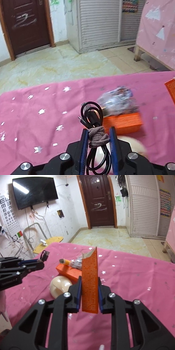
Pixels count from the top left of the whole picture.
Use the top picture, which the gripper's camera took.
lens-to-pixel <40, 19> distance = 78.6 inches
further back: pixel <116, 94> or pixel <66, 31> = Pixel <66, 31>
depth at the pink cloth seen at <24, 125> = 8.5 inches
pixel <127, 167> distance from lens = 2.6 inches
true distance pixel <17, 57> to the pink cloth seen at <24, 125> = 96.4 inches
pixel <9, 35> compared to pixel <17, 57>, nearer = Pixel <9, 35>
pixel <63, 125> distance from viewpoint = 8.5 inches
